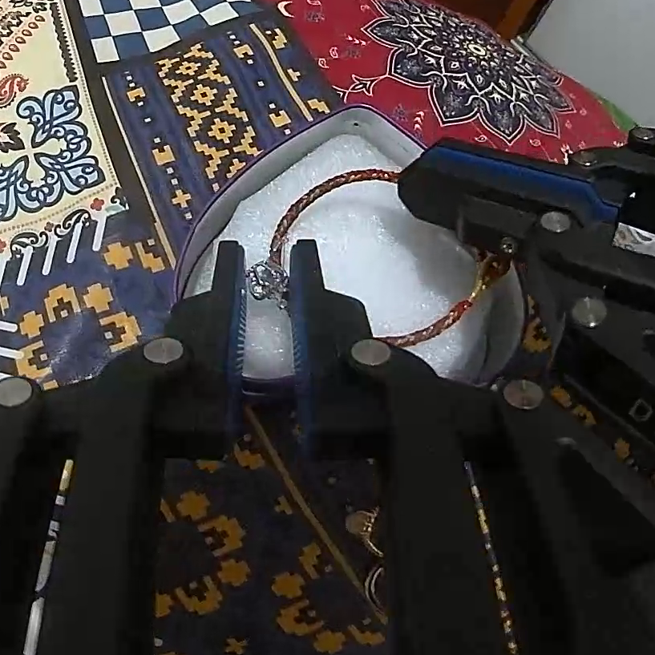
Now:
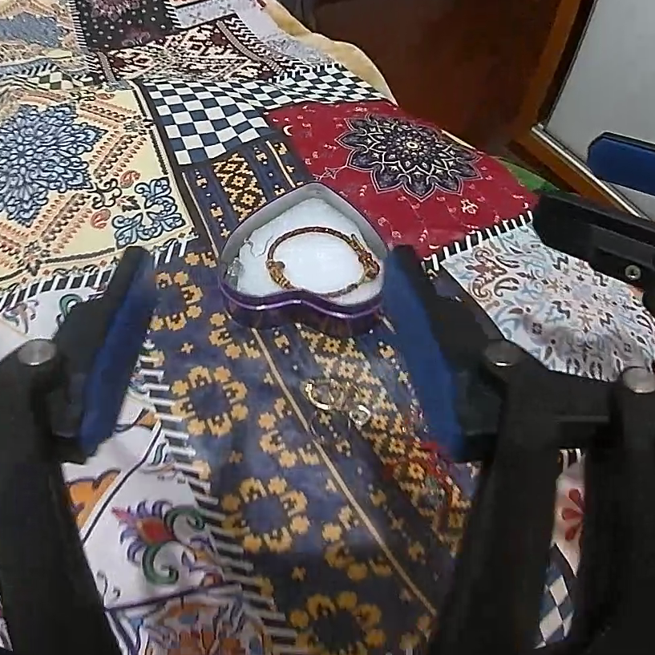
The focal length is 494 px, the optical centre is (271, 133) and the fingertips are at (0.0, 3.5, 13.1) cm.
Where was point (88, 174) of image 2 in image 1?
out of view
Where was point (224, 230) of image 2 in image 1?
[178, 193]
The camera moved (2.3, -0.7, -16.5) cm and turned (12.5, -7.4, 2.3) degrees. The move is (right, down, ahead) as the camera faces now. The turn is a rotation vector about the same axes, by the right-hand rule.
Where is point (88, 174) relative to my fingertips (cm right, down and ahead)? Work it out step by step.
Match in image 1: out of view, so can't triangulate
Depth: about 36.1 cm
Right of the camera: about -14.1 cm
Down from the camera: about 3.2 cm
From the fingertips = (right, down, depth) - fingertips = (-14.1, 3.2, 36.1) - (0.0, 3.5, 13.1) = (-14.1, -0.3, 23.0) cm
If I closed now, would that point be between the fingertips? no
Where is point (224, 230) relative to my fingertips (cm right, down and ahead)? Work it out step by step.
Match in image 1: (178, 193)
Lens distortion: small
Corrected for the turn = (178, 193) rotated by (-12.5, 7.4, -2.3) degrees = (245, 308)
Shift in y = 308 - 230 = 78 px
Pixels from centre = 308 - 133 = 175 px
Depth = (focal length * move down - pixels from centre * move ahead) / shift = (494 * (-0.7) - 175 * (-16.5)) / 78 = (-345.8 - (-2887.5)) / 78 = 2541.7 / 78 = 32.6 cm
Right of the camera = (x - centre x) * depth / focal length = (224 - 271) * 32.6 / 494 = -3.1 cm
Down from the camera = (y - centre y) * depth / focal length = (230 - 133) * 32.6 / 494 = 6.4 cm
From the fingertips = (right, down, depth) - fingertips = (-3.1, 6.4, 32.6) - (0.0, 3.5, 13.1) = (-3.1, 2.9, 19.5) cm
If I closed now, would that point be between the fingertips? no
